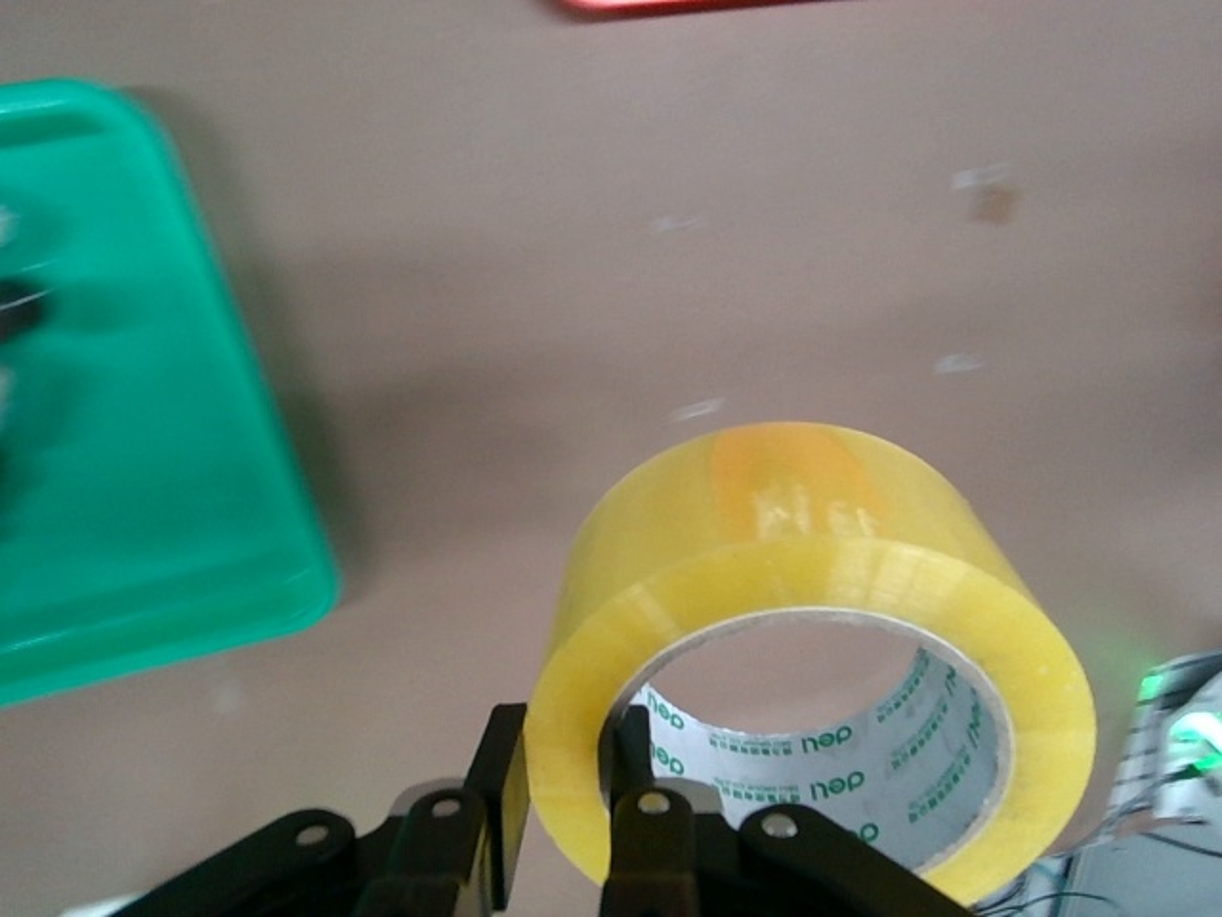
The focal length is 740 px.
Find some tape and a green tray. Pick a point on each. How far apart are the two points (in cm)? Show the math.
Tape: at (749, 526), depth ≈ 12.2 cm
Green tray: at (163, 539), depth ≈ 47.8 cm
Offset across the image ≈ 31.9 cm
Depth offset = 47.8 - 12.2 = 35.6 cm
Straight-line distance = √(offset across the image² + depth offset²) = √(31.9² + 35.6²) = 47.8 cm
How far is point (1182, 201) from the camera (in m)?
0.536
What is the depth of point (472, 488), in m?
0.511
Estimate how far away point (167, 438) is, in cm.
45.2
